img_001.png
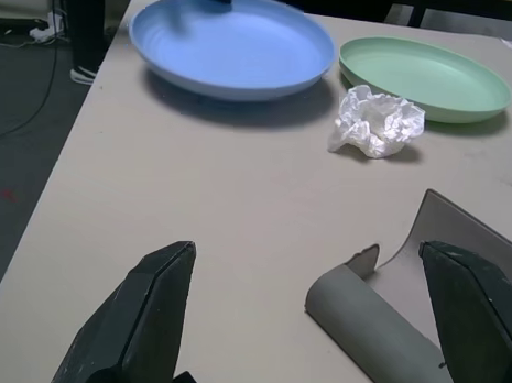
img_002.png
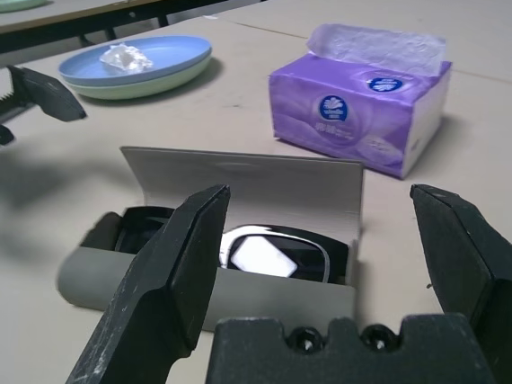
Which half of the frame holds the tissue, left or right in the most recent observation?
left
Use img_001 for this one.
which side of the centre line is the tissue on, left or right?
right
